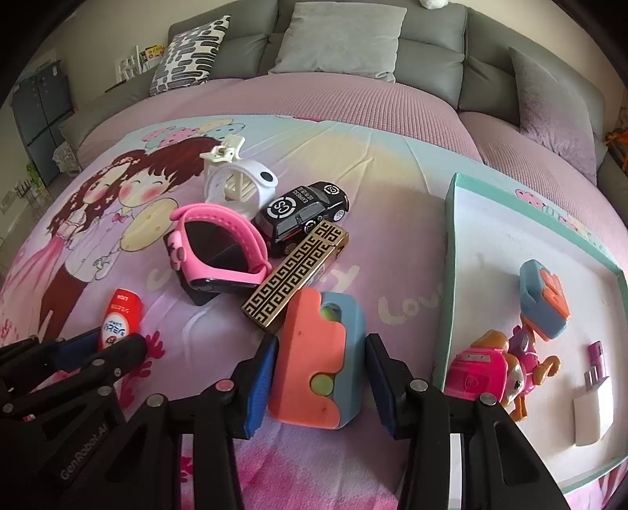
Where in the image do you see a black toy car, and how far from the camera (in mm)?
[304, 214], 151 mm

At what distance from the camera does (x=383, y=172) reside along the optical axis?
0.685 feet

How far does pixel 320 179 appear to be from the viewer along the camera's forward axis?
0.658 ft

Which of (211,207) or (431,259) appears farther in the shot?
(431,259)

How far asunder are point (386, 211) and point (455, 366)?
128mm

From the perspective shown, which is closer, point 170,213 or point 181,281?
point 181,281

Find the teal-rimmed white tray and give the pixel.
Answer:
(450, 275)

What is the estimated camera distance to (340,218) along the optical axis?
173 millimetres

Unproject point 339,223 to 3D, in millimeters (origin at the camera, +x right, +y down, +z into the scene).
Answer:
(15, -39, 173)

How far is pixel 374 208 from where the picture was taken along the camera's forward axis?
0.181 meters

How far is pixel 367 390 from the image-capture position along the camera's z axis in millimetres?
112

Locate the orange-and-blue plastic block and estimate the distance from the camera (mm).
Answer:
(320, 359), 104 mm

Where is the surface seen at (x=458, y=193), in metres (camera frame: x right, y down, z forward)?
(0.121, -0.072, 0.175)

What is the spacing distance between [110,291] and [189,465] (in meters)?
0.143

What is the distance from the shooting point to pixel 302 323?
0.373 feet

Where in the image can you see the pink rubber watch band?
(216, 245)

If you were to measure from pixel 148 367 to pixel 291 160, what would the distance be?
21.4 cm

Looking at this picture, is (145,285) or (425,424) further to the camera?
(145,285)

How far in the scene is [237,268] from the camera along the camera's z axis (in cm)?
13.5

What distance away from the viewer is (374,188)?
0.195 metres

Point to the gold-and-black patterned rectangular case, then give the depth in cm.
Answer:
[296,273], 13.7 cm

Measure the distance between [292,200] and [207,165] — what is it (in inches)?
3.17
